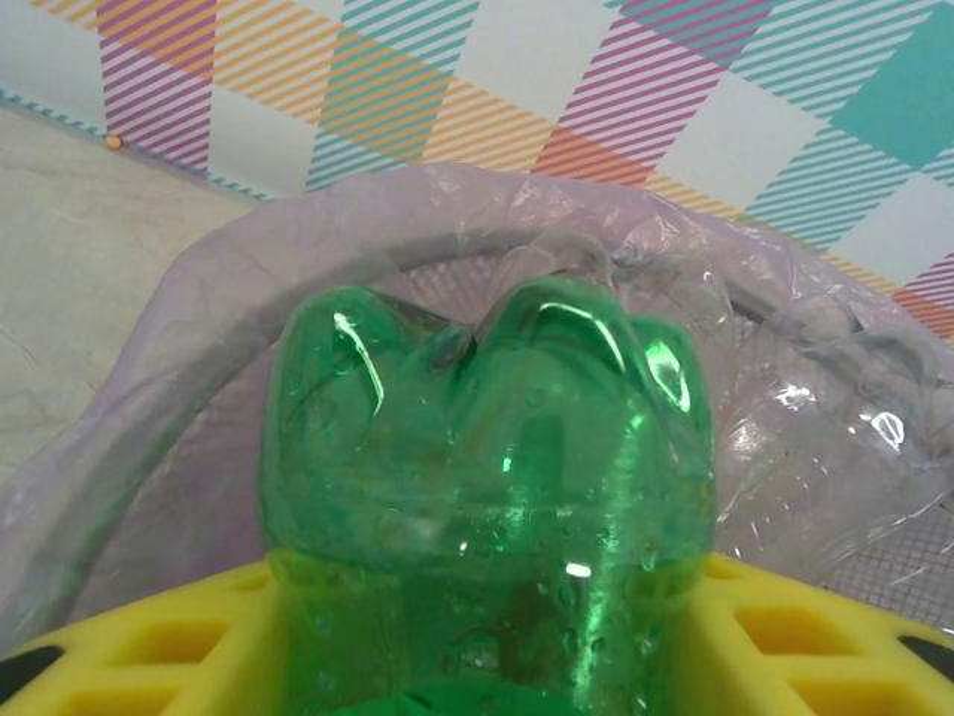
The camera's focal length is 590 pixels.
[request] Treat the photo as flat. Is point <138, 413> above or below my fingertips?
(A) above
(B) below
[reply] (A)
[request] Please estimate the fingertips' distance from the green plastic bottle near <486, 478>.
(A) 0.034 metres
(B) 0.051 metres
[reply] (A)
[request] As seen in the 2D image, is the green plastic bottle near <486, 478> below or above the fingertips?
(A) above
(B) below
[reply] (A)
